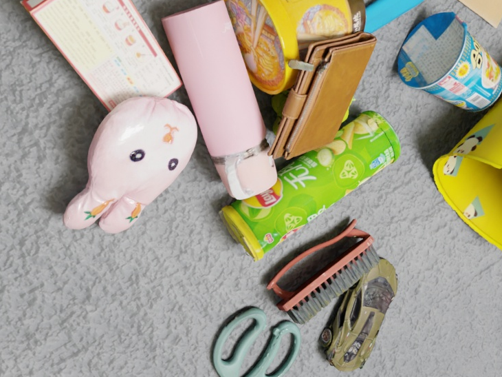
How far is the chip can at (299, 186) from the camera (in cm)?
72.9
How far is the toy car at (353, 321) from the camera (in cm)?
83.3
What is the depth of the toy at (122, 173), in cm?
62.7
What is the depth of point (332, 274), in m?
0.748
